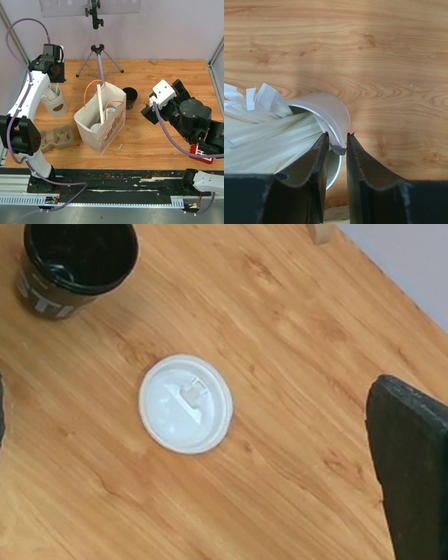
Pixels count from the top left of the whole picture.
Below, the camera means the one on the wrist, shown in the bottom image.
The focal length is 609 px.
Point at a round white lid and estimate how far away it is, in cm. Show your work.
Location: (187, 403)
Opposite edges: (185, 354), (185, 453)
Apparent size = 453 - 354 = 99 px
Physical size ~ 9.2 cm
Depth = focal length * physical size / apparent size = 609 * 9.2 / 99 = 56.6 cm
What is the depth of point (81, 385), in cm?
53.6
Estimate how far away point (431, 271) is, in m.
0.766
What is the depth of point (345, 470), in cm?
64.2
